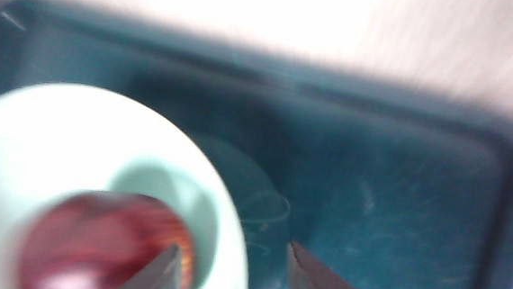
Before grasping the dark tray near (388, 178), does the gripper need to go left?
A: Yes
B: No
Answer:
B
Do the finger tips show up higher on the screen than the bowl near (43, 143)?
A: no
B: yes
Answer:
A
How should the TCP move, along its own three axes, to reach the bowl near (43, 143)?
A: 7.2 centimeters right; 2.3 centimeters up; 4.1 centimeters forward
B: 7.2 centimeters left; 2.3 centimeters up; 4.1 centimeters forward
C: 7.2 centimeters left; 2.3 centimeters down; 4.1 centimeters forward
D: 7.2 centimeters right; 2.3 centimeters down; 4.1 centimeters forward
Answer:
B
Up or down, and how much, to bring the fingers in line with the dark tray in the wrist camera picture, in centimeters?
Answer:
0.6 centimeters up.
